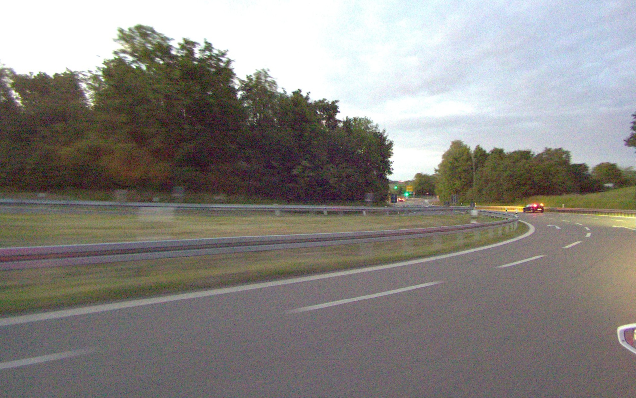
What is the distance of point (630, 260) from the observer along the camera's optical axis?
916 cm

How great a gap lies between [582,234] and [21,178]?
3900cm

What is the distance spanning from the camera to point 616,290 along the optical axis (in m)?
5.93

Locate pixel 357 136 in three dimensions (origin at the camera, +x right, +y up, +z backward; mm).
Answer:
(4528, 7624, -39799)

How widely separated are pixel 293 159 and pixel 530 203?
54.2 m

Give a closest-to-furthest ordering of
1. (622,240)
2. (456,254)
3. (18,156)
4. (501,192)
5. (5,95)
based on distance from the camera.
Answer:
(456,254) → (622,240) → (18,156) → (5,95) → (501,192)

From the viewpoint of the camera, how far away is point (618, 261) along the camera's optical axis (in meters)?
8.86

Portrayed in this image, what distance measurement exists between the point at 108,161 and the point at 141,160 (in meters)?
2.83

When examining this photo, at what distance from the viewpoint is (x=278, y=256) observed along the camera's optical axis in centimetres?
913

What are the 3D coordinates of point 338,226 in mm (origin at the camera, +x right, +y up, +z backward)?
(752, -1035, -13877)

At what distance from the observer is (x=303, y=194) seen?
3293 centimetres

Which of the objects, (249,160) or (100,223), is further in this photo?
(249,160)

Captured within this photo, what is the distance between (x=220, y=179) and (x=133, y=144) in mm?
7355

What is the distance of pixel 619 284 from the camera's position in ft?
21.1

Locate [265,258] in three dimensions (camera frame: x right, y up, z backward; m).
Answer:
(-1.49, -1.48, -8.85)

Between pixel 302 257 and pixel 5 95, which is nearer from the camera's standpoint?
pixel 302 257

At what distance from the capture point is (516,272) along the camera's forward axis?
7523 millimetres

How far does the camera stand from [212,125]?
29.6 metres

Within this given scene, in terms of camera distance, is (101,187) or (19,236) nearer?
(19,236)

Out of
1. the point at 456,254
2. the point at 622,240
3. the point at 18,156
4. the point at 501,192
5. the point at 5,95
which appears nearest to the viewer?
the point at 456,254

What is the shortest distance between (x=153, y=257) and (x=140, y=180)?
2447 cm

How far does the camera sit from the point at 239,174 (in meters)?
30.6

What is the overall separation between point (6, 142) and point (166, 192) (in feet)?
40.5
